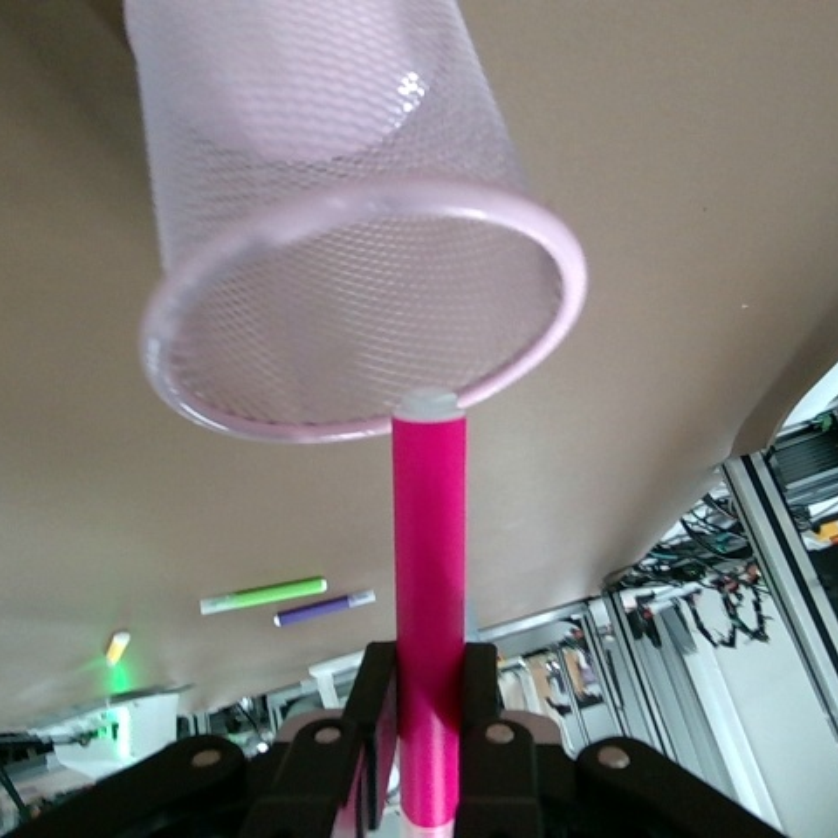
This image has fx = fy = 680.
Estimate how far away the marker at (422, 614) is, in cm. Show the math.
Actual size ≈ 1.5 cm
Edge pixels: (397, 614), (465, 614)
Size in the image = 465 − 397 = 68 px
Distance from the camera = focal length × actual size ÷ size in the image = 680 × 1.5 ÷ 68 = 15.0 cm
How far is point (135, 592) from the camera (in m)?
0.602
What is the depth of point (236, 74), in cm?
11.8
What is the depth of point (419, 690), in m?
0.145
